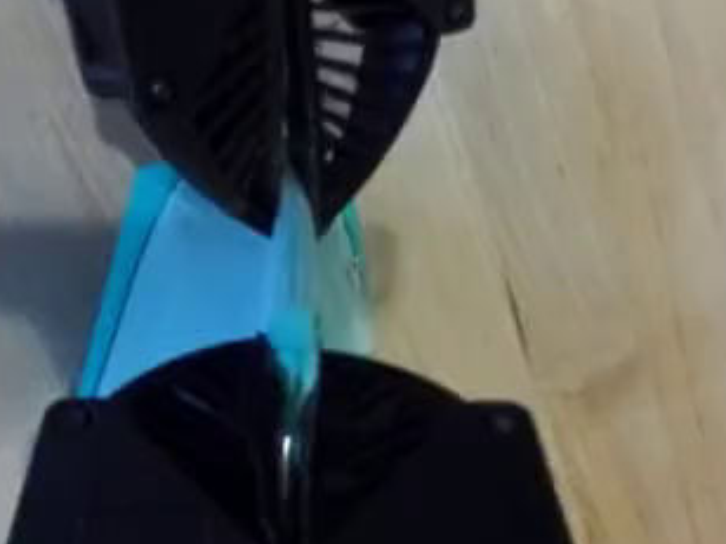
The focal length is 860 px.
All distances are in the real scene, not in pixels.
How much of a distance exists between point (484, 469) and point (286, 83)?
10.6 cm

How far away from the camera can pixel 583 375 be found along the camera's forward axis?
1.127 feet

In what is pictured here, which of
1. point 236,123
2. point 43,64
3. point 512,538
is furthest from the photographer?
point 43,64

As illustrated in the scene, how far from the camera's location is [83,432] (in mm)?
140

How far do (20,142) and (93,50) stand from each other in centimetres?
10.5

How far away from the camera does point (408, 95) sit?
0.701 ft

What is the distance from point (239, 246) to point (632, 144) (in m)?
0.183

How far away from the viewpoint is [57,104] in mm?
272

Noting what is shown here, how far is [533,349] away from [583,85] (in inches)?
3.99

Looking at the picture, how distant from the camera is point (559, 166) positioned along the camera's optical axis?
13.15 inches

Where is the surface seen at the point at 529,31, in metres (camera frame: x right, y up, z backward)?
(0.060, 0.088, -0.326)

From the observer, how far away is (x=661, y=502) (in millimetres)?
359

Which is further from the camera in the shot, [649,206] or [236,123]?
[649,206]

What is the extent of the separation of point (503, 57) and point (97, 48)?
0.184 m

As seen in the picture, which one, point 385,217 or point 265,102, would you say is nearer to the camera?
point 265,102

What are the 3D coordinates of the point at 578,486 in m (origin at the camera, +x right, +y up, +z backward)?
(0.084, -0.084, -0.346)

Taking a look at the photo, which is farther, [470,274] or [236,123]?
[470,274]

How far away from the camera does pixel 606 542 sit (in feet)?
1.155

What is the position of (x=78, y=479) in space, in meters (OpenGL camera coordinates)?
(-0.044, -0.032, -0.130)

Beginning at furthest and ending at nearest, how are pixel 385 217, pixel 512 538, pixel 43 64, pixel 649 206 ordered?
pixel 649 206, pixel 385 217, pixel 43 64, pixel 512 538

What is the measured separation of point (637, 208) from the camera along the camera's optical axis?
346mm

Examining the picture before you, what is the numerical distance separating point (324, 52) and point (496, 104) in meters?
0.122

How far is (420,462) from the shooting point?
138mm
